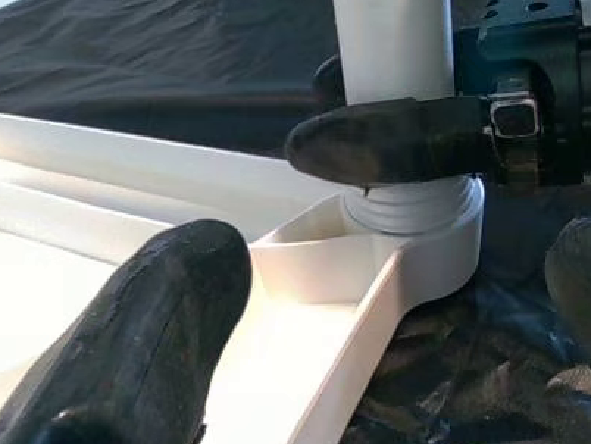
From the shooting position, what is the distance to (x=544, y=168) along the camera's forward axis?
0.174 m

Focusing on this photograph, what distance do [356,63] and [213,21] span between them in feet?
1.091

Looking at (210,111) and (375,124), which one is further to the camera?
(210,111)

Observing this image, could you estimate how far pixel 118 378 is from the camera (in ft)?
0.210

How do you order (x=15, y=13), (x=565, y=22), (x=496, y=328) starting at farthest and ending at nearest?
1. (x=15, y=13)
2. (x=496, y=328)
3. (x=565, y=22)

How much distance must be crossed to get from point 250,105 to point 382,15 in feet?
0.629

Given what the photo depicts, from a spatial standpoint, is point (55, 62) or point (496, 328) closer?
point (496, 328)

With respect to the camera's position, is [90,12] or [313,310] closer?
[313,310]

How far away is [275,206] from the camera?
260 millimetres

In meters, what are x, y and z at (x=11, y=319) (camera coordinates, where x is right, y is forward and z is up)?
(-0.112, 0.250, -0.038)

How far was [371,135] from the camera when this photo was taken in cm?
18.1

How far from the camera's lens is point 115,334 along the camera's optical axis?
0.224ft

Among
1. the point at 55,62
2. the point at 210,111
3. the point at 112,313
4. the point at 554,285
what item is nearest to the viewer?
the point at 112,313

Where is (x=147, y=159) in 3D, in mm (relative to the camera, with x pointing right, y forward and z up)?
(-69, 289, 30)

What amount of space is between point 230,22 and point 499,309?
34.8cm

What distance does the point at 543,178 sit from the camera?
0.177 m

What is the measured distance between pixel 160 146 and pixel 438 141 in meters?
0.152

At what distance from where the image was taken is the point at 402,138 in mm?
177

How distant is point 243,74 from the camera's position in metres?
0.393

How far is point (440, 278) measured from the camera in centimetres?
21.7

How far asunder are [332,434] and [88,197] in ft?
0.645

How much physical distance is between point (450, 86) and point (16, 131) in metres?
0.248

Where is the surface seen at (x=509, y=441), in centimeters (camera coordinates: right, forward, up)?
(6.4, 17.5, -6.6)
